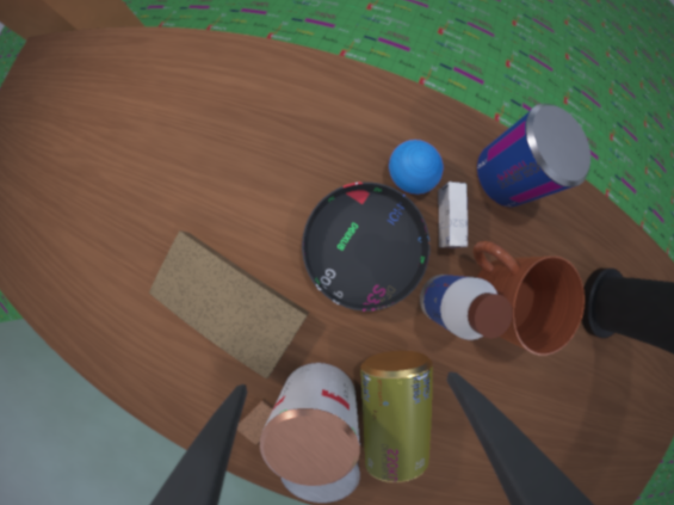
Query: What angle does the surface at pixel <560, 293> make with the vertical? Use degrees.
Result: 0°
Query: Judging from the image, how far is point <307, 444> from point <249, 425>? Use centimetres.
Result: 14 centimeters
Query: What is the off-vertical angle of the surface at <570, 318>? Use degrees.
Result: 0°
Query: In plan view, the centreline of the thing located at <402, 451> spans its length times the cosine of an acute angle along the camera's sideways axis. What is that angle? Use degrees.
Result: 85°
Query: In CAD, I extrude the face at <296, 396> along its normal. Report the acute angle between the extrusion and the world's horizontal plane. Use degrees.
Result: 0°
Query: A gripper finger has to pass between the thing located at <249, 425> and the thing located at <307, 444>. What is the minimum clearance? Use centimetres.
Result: 1 centimeter
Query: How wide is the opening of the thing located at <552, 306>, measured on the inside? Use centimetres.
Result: 8 centimeters
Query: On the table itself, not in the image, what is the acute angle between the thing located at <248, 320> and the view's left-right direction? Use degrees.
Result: 32°
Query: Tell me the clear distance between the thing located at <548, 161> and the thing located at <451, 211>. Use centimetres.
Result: 3 centimeters
